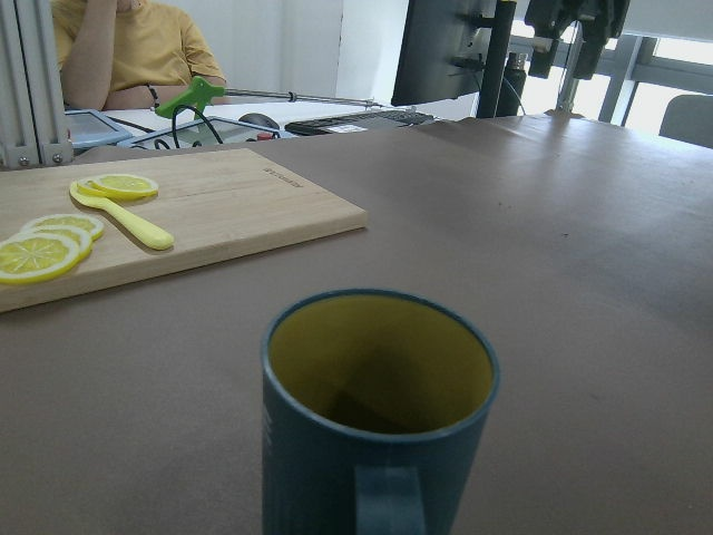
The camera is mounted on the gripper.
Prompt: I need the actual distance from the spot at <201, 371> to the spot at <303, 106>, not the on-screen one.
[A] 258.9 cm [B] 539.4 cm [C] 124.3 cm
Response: C

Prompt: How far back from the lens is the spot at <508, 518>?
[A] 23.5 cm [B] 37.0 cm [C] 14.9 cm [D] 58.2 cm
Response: A

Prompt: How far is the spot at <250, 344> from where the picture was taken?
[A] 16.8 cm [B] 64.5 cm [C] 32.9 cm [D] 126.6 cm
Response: C

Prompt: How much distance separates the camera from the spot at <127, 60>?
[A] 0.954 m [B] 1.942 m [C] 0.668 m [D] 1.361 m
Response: D

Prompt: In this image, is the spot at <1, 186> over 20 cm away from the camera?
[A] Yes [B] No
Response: A

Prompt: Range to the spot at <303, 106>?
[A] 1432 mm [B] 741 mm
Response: A

